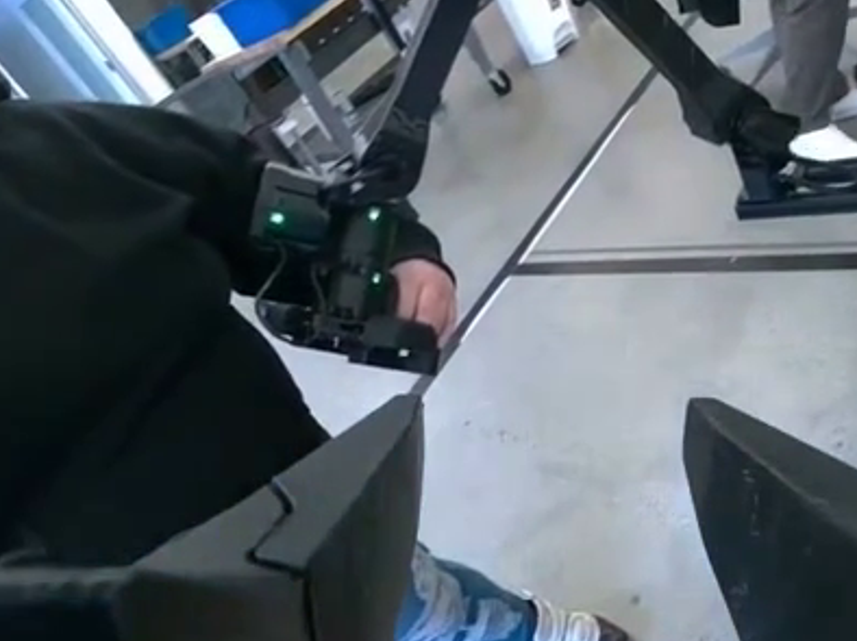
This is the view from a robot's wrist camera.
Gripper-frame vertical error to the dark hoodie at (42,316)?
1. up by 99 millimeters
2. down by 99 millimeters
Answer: 2.
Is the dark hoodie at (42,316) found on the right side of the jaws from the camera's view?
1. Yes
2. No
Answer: 2.
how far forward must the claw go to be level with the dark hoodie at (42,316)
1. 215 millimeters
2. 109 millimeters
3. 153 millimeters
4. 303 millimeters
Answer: 4.
